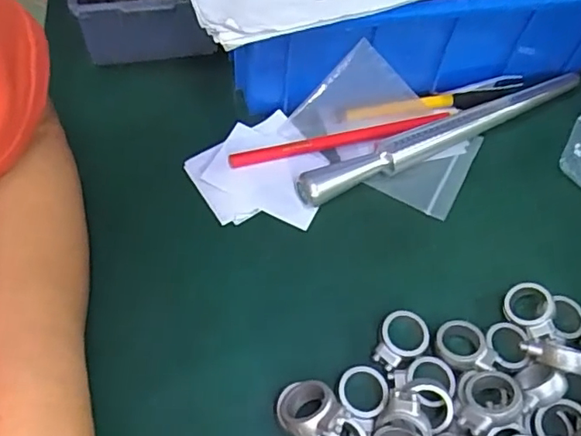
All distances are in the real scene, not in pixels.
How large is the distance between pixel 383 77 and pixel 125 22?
176 millimetres

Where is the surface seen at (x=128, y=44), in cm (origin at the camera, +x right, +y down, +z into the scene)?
(-11.4, -12.2, 37.8)

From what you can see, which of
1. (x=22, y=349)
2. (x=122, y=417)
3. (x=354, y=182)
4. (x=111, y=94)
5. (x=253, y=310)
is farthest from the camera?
(x=111, y=94)

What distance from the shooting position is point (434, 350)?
28.4 centimetres

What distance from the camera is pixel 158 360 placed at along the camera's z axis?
0.29 meters

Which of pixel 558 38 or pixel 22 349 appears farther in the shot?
pixel 558 38

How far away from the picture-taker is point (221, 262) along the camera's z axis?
12.62 inches

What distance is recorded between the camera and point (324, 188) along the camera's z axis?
12.89 inches

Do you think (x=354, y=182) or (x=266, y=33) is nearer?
(x=266, y=33)

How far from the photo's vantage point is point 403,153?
344 millimetres

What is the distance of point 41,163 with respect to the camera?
267 mm

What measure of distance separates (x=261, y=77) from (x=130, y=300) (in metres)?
0.20

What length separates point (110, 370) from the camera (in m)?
0.28

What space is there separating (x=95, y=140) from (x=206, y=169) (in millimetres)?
75

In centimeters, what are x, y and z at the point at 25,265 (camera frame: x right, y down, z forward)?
(-11.5, 2.0, 23.7)

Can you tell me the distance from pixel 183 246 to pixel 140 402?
9.2 cm

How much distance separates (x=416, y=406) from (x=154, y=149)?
0.22 meters

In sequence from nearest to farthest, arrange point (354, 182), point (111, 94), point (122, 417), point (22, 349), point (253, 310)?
1. point (22, 349)
2. point (122, 417)
3. point (253, 310)
4. point (354, 182)
5. point (111, 94)

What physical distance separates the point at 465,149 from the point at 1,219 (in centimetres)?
28.4

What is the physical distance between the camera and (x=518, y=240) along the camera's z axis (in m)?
0.34

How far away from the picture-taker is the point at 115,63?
0.40 m

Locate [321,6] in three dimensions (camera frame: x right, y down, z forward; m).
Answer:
(0.017, -0.121, 0.305)

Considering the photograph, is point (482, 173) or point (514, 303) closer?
point (514, 303)
